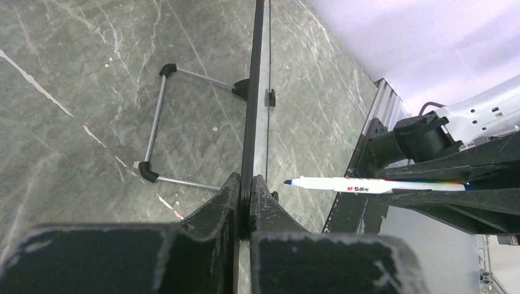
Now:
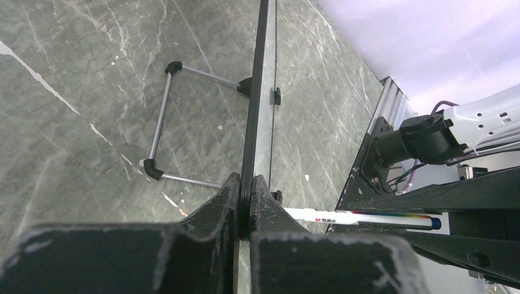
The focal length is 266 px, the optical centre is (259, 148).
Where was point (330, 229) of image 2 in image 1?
[326, 230]
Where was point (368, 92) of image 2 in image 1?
[363, 93]
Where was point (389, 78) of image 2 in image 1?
[383, 79]
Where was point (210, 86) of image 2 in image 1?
[205, 88]
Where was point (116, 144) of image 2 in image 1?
[110, 146]
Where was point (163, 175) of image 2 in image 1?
[158, 177]
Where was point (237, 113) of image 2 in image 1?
[232, 115]
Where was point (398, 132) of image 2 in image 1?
[392, 133]
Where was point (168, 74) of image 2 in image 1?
[162, 76]
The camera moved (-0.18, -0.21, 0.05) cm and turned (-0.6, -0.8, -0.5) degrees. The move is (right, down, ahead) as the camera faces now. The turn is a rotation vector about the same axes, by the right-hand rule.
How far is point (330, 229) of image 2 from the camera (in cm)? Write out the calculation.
In image 1: (326, 230)
Lens distortion: small
With the camera's turn undone = (326, 230) rotated by (0.6, 0.8, 0.5) degrees = (329, 228)
Disparity in x = 329 - 330 = -1 px, too small to triangulate
Estimated depth ≈ 40.6 cm
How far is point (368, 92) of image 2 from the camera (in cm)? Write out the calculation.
In image 1: (363, 93)
Lens distortion: small
With the camera's turn undone = (363, 93) rotated by (0.6, 0.8, 0.5) degrees = (368, 91)
Disparity in y = 91 - 92 = -1 px, too small to triangulate
Estimated depth ≈ 63.8 cm
